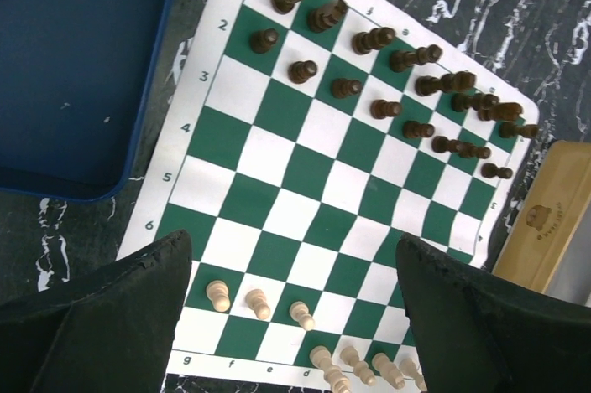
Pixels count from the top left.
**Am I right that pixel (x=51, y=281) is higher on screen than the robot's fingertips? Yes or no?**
No.

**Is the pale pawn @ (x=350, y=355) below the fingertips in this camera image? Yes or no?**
Yes.

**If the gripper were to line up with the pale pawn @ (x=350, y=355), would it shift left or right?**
Right, I think.

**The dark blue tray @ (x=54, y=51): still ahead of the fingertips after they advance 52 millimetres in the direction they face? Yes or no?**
Yes

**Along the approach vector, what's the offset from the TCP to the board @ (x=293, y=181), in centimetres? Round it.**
Around 11 centimetres to go.

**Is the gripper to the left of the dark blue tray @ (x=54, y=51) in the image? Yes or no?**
No

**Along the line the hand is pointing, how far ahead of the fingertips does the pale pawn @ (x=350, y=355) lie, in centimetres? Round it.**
Close to 2 centimetres.

